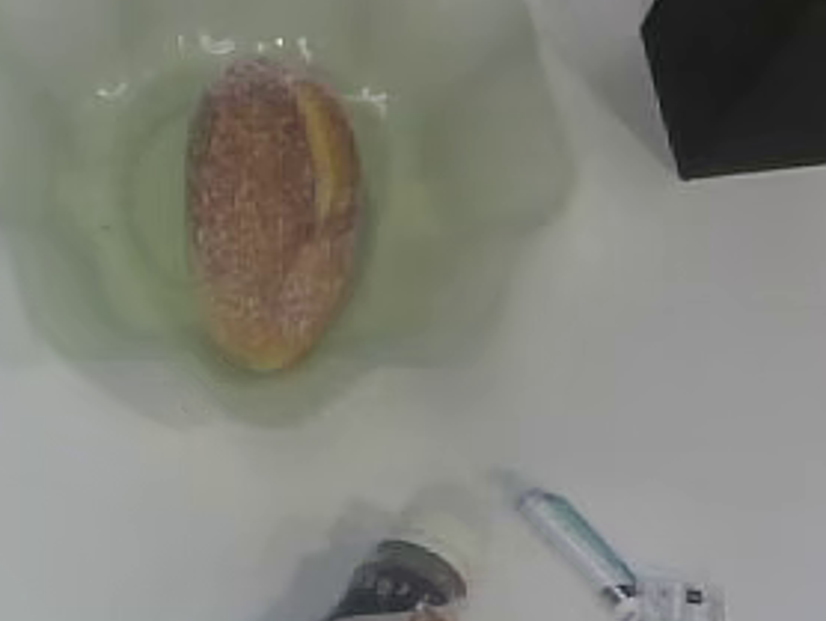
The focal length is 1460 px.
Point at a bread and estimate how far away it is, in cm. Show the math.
Pixel: (271, 141)
Edges: (273, 63), (273, 369)
Size in pixels = 369 - 63 = 306 px
Real size ≈ 10.7 cm
Depth = focal length × real size / size in pixels = 1460 × 10.7 / 306 = 51.1 cm
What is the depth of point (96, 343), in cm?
52.5
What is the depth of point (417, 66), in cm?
55.7
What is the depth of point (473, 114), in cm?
54.1
